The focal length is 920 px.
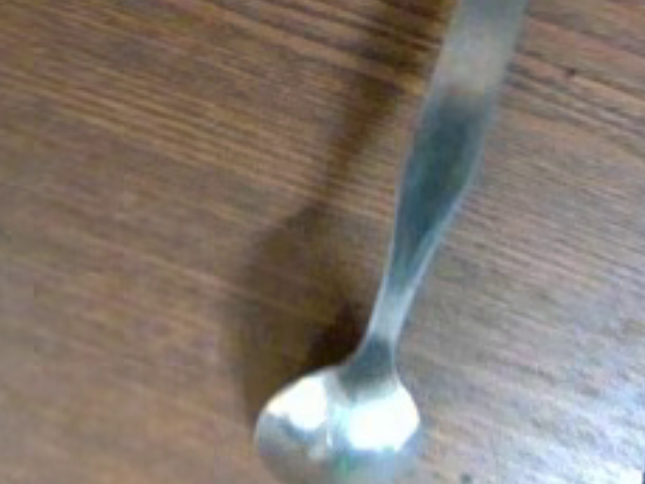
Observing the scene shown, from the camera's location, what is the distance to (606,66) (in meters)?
0.146

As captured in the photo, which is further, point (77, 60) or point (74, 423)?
point (74, 423)

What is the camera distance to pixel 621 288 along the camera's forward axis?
0.163 metres

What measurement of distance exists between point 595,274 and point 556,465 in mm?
39

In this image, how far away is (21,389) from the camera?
0.172 metres

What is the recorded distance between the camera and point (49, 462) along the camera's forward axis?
17.9 cm

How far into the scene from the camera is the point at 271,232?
158 mm

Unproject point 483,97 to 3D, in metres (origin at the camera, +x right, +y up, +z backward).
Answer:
(0.025, 0.023, -0.147)

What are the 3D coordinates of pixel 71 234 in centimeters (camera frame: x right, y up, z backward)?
(-4.4, 0.1, -15.8)

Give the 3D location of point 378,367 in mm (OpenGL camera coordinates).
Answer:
(9, -21, -158)

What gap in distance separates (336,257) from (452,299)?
0.021 metres

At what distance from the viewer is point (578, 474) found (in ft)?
0.587

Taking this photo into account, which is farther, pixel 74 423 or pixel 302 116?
pixel 74 423

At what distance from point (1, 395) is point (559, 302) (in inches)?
4.08

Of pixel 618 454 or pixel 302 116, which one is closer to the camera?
pixel 302 116

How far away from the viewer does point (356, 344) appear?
0.168 meters

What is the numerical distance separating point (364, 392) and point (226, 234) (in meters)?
0.035

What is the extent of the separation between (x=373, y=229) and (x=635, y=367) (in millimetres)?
53

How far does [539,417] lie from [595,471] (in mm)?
16

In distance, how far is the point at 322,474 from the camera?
0.571 ft

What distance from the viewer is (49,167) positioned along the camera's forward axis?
0.503ft
